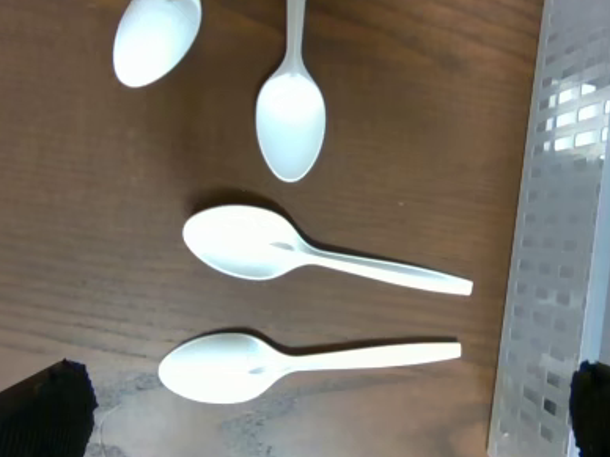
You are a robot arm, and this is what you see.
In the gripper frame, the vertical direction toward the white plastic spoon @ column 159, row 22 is up.
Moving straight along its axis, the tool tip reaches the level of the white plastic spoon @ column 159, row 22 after 20.6 centimeters.
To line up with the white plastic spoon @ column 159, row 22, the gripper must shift left.
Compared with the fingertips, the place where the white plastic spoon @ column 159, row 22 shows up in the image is higher.
